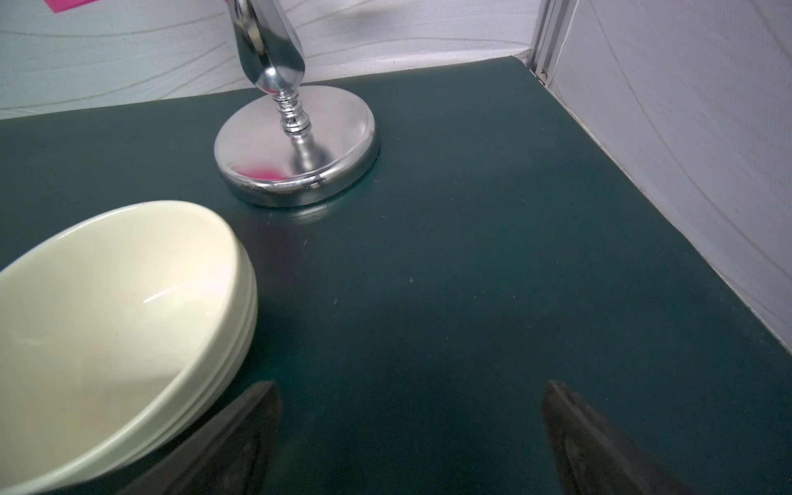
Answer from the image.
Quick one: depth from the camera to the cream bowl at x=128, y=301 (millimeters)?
158 mm
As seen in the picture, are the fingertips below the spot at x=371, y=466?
no
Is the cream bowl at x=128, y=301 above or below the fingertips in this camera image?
above
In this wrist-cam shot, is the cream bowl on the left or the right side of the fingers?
left
